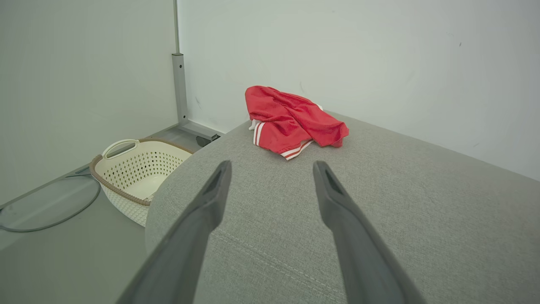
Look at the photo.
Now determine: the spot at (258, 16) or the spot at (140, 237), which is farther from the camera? spot at (258, 16)
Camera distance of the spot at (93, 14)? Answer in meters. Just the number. 0.529
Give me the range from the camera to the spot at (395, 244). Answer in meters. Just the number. 0.238
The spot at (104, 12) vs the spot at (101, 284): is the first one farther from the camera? yes
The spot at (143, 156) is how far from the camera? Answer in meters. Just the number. 0.688
